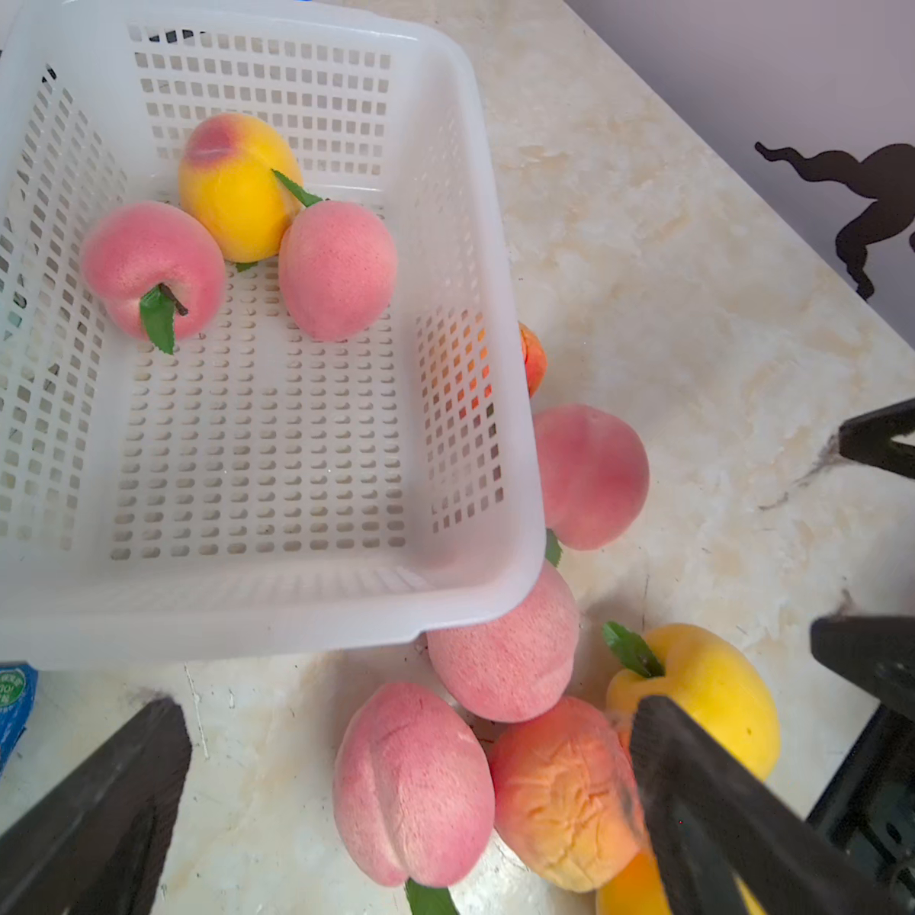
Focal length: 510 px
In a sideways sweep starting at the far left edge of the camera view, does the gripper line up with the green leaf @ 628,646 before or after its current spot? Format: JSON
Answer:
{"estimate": "after"}
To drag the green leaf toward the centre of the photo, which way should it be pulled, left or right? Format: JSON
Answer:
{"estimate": "left"}
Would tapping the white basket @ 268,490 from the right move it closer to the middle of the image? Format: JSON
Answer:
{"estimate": "no"}
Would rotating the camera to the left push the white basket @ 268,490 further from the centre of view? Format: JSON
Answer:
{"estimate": "no"}
